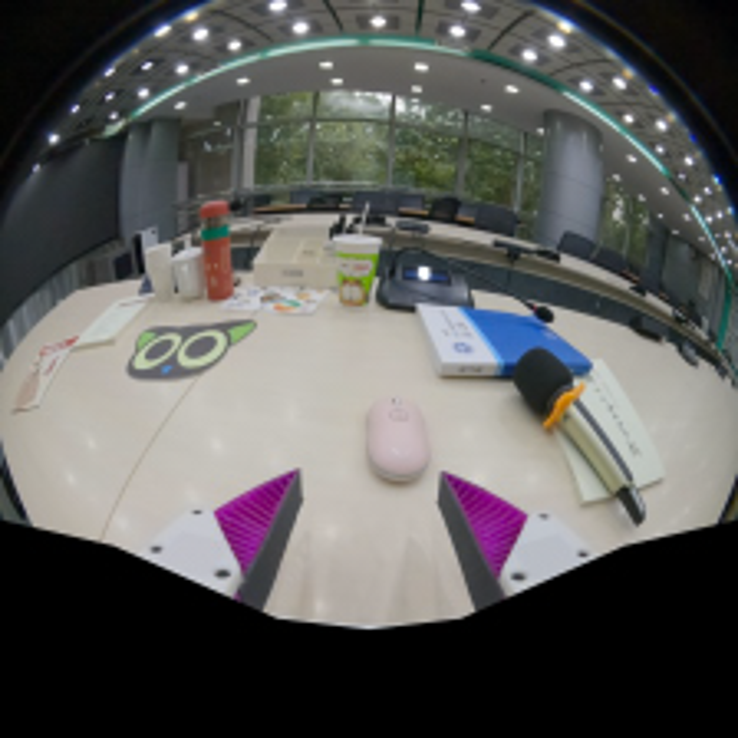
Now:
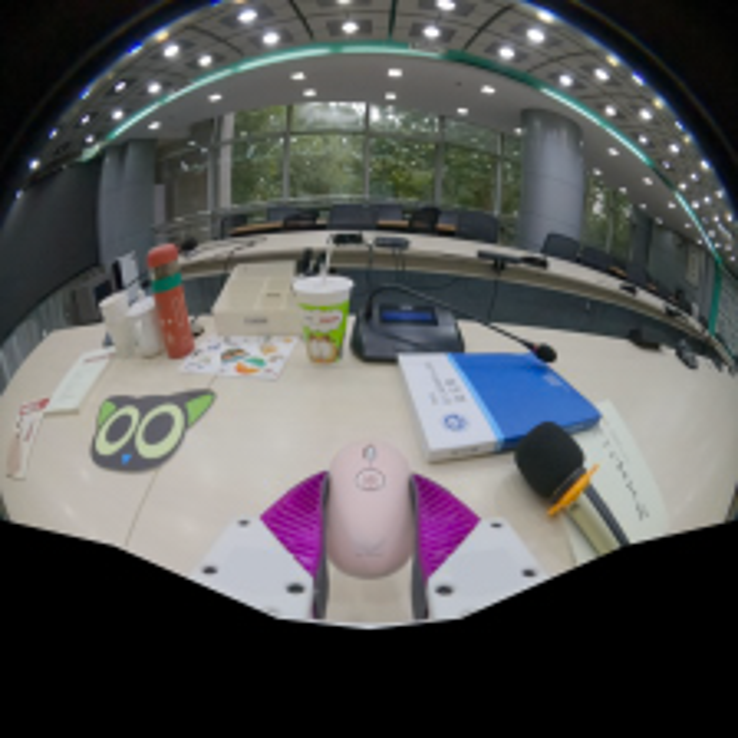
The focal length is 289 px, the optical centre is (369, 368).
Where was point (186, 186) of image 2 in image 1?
[208, 166]
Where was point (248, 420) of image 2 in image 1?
[287, 341]
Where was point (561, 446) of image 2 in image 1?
[551, 364]
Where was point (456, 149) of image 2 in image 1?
[479, 145]
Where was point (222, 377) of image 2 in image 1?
[262, 312]
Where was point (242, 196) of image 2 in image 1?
[264, 178]
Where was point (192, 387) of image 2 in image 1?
[235, 318]
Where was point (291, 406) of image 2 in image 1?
[325, 333]
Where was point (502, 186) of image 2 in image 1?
[523, 184]
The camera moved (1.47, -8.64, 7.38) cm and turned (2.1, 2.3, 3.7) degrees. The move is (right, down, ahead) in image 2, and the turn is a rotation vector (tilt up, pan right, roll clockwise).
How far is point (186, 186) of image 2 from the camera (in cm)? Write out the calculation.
Match in image 1: (208, 166)
Lens distortion: too large to triangulate
Estimated depth ≈ 359.0 cm
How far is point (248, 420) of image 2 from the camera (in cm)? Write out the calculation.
Match in image 1: (287, 341)
Lens distortion: too large to triangulate
Estimated depth ≈ 35.8 cm
